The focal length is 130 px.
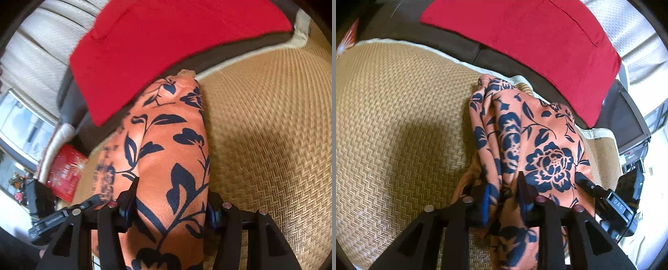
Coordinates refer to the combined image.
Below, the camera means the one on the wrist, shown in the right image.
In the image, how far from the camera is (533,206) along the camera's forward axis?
0.069 metres

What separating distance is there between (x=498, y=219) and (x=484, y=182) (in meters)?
0.032

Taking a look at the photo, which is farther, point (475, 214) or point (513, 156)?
point (513, 156)

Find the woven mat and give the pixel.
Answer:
(398, 124)

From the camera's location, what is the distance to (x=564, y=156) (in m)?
0.120

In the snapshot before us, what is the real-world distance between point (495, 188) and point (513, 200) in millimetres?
16

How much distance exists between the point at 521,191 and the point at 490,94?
0.097 metres

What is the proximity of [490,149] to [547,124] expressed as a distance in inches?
2.59

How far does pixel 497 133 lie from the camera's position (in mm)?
109

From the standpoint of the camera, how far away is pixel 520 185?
86mm

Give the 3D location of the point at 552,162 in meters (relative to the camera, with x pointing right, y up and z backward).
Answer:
(0.047, -0.021, -0.112)

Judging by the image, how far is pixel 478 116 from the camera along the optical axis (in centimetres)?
12.0

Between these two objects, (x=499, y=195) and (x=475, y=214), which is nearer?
(x=475, y=214)

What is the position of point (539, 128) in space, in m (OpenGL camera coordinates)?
(0.037, 0.012, -0.122)

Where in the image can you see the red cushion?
(533, 41)

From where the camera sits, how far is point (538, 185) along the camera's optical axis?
10.0cm

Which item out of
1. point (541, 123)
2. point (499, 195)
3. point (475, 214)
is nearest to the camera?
point (475, 214)

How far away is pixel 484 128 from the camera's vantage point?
0.116 meters

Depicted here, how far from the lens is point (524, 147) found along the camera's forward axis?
4.32 inches
